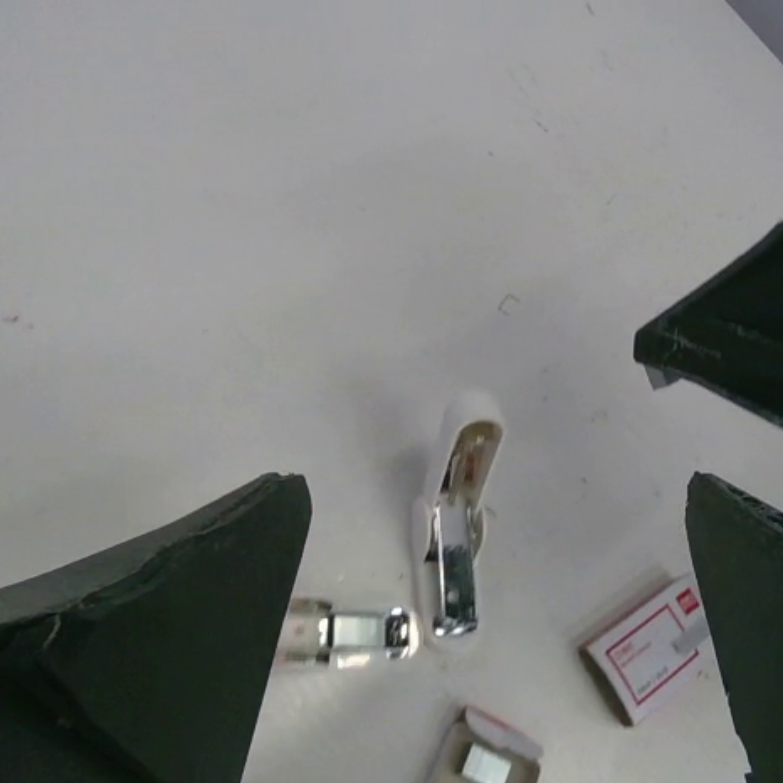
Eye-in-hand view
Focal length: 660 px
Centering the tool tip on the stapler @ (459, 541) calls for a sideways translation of 0.6 inches left.
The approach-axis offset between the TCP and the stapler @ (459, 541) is 2.1 inches.
